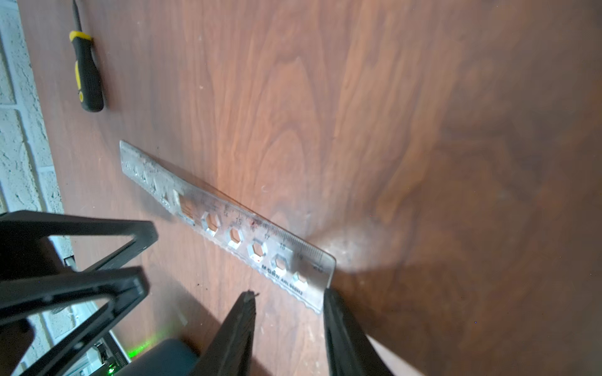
farther from viewpoint the yellow-black screwdriver located at x=87, y=75 vs the spot at x=266, y=272 - the yellow-black screwdriver located at x=87, y=75
camera range to the spot at x=273, y=49 - 87 mm
sensor-to-spot at x=374, y=208 distance - 77 mm
further back: the spot at x=474, y=189 or the spot at x=106, y=47 - the spot at x=106, y=47
camera depth of the spot at x=144, y=190 - 176 mm
the spot at x=201, y=251 observed depth - 146 mm
